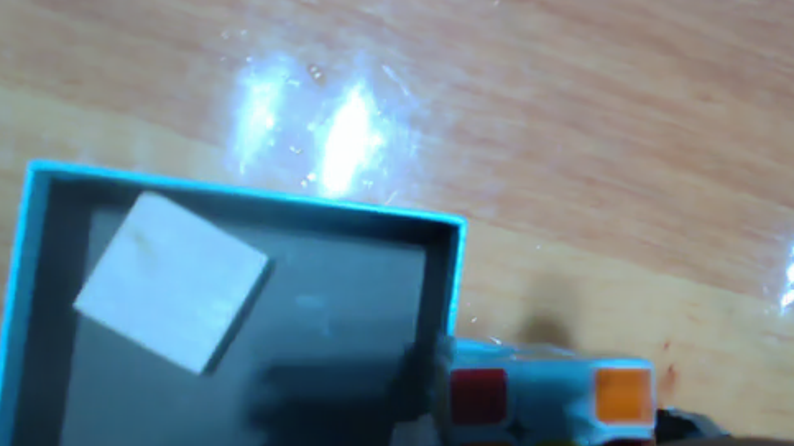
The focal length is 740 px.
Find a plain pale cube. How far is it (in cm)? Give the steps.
Location: (176, 275)
Edge pixels: (108, 246), (234, 319)
Size in pixels = √((234 - 108)² + (319 - 246)²) = 146 px
Real size ≈ 4.9 cm
Depth = focal length × real size / size in pixels = 740 × 4.9 / 146 = 24.8 cm
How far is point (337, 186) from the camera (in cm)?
32.6
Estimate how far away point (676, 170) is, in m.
0.347
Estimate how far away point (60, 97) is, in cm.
31.1
